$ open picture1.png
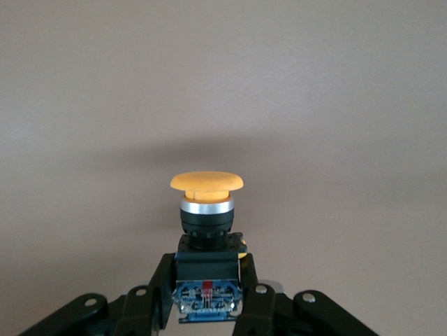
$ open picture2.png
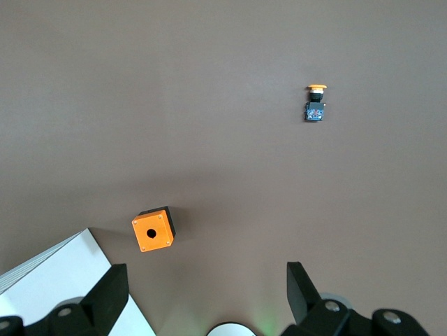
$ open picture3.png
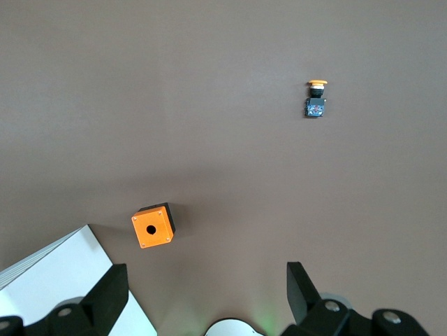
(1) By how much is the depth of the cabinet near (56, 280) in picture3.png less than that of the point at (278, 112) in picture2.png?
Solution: 12.8 cm.
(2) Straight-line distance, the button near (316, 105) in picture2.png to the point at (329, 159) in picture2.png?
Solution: About 13.3 cm.
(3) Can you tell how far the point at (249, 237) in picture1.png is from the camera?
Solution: About 34.3 cm.
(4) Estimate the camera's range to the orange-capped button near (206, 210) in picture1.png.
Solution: About 13.8 cm.
